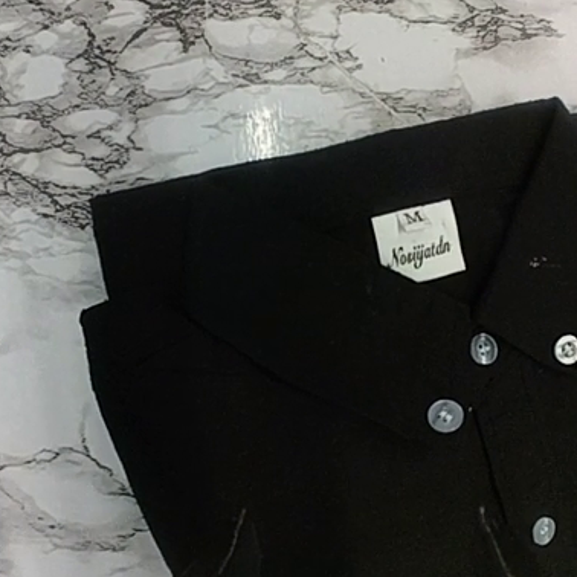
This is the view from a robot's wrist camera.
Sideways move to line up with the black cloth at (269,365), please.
29 millimetres to the left

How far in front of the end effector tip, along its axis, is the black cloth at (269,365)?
~69 millimetres

